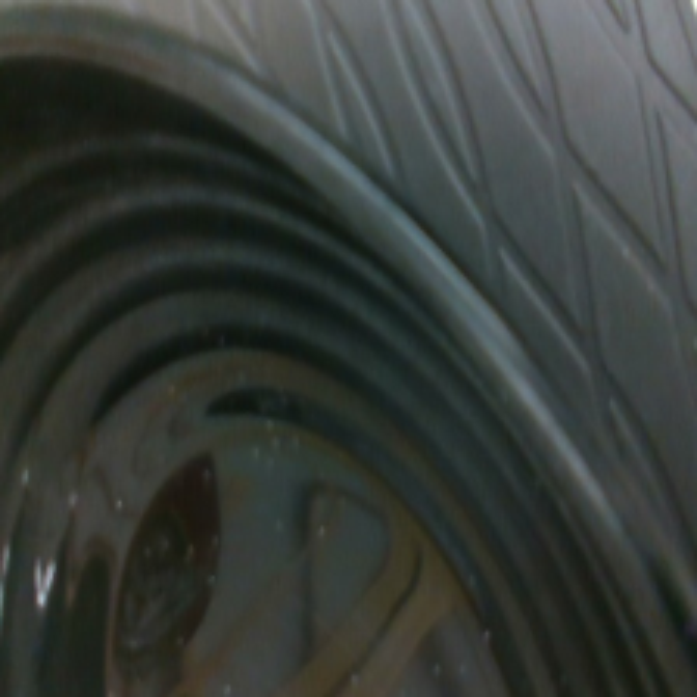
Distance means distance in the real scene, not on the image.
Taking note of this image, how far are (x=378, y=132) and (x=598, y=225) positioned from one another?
0.03 metres

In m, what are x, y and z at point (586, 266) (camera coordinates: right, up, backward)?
(0.026, 0.006, -0.088)

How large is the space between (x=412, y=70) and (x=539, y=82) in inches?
0.62

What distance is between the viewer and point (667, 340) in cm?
8.5

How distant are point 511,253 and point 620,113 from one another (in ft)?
0.05

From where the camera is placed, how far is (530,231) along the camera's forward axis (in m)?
0.09

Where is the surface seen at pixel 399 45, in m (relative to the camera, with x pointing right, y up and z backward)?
(0.005, 0.025, -0.095)

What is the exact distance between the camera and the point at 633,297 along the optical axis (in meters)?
0.09

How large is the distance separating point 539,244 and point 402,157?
0.02 m

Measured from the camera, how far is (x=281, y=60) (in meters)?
0.10

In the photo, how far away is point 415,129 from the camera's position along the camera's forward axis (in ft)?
0.31

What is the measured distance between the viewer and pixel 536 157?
89 millimetres

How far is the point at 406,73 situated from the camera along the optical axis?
0.10m

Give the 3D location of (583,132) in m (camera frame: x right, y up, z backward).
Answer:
(0.025, 0.016, -0.086)

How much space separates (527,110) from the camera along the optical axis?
8.9 cm

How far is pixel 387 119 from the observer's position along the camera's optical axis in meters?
0.10

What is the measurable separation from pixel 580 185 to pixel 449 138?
0.02 metres
